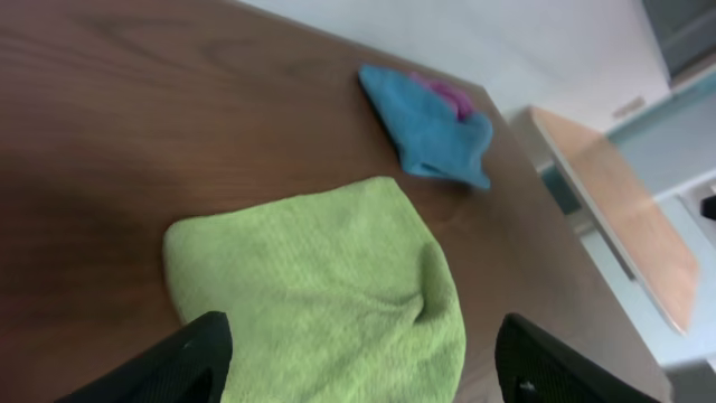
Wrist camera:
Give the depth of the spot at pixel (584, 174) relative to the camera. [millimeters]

About 1063 millimeters from the camera.

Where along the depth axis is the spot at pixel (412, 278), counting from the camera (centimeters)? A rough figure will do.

40 centimeters or so.

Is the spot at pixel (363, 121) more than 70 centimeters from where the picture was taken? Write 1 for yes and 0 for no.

0

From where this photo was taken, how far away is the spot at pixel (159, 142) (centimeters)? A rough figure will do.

The depth is 29 centimeters.

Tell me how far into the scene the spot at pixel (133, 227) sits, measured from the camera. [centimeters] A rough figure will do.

Maybe 25 centimeters.

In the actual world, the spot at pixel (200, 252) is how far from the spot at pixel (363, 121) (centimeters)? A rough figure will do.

Around 32 centimeters.

